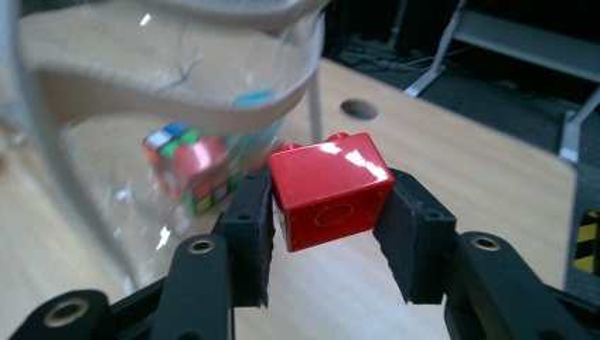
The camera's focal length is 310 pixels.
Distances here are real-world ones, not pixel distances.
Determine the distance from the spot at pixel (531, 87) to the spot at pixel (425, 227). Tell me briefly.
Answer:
My estimate is 2.20 m.
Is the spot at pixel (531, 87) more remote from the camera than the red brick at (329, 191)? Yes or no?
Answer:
yes
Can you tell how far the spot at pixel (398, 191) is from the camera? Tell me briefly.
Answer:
I'd estimate 0.08 m.
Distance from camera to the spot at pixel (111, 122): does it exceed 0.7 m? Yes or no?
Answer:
no
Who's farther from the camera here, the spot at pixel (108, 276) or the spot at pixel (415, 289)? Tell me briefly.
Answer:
The spot at pixel (108, 276) is more distant.
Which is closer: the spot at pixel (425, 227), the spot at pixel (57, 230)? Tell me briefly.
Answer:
Looks like the spot at pixel (425, 227).
